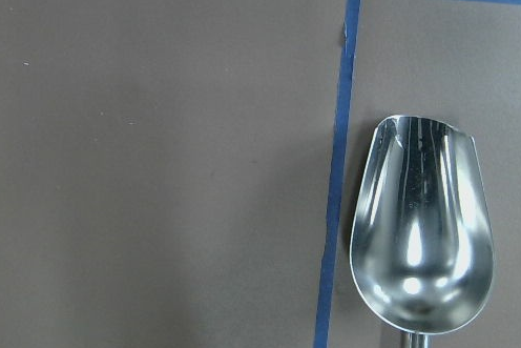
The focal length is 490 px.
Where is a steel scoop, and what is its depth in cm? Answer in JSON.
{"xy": [419, 228], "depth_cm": 34.6}
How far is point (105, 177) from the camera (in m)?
0.367
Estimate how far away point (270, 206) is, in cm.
36.5
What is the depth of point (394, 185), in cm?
35.0
